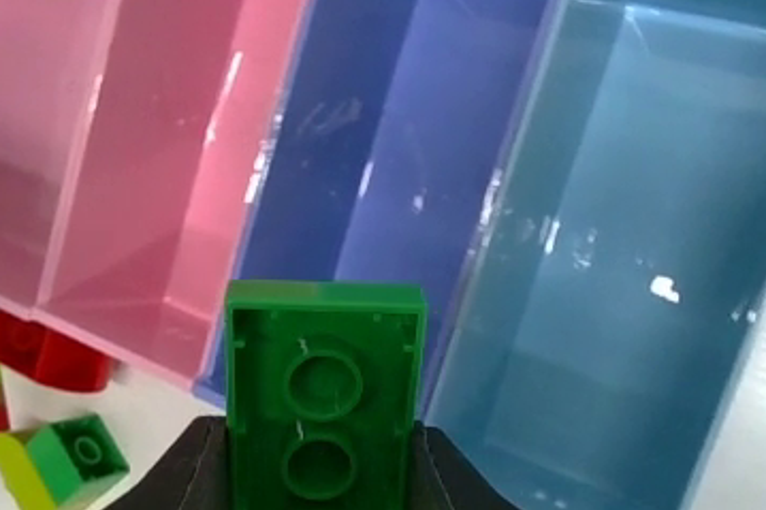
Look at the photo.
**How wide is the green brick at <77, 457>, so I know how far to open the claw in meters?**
0.034 metres.

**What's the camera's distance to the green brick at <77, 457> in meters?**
0.362 metres.

